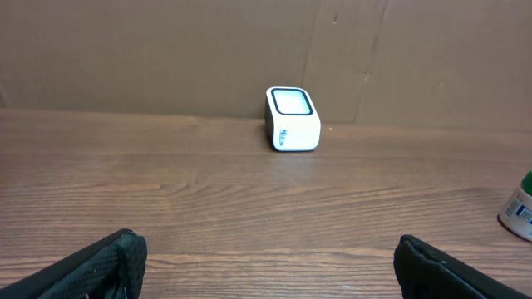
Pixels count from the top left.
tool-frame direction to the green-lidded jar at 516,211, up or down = down
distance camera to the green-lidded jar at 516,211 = 363 mm
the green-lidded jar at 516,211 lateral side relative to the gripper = right
